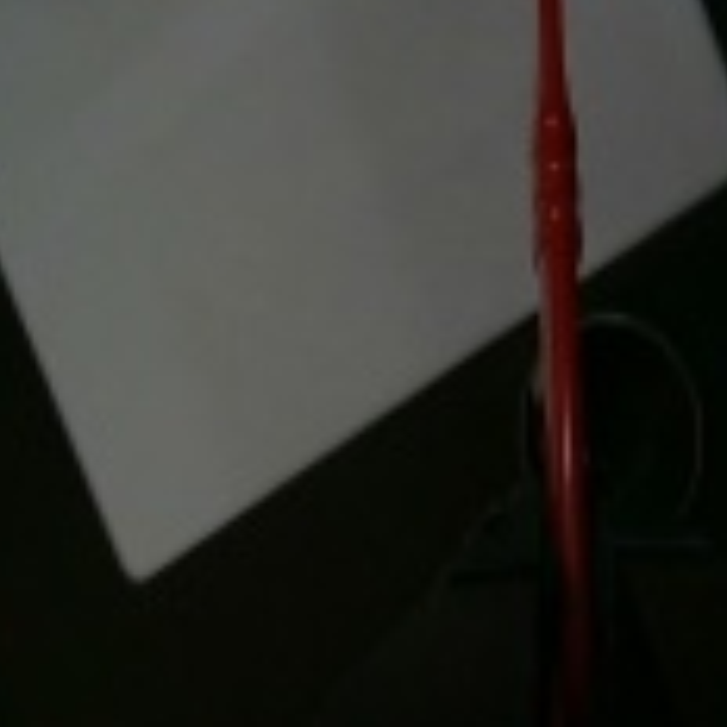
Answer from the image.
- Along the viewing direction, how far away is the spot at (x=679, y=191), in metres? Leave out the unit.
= 0.300
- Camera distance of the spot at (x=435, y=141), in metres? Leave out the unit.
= 0.338
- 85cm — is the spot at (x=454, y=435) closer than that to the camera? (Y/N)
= Y
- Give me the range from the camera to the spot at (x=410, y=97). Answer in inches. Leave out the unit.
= 13.4
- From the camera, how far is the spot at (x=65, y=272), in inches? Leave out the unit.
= 16.6
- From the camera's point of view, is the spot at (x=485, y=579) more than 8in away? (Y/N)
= N
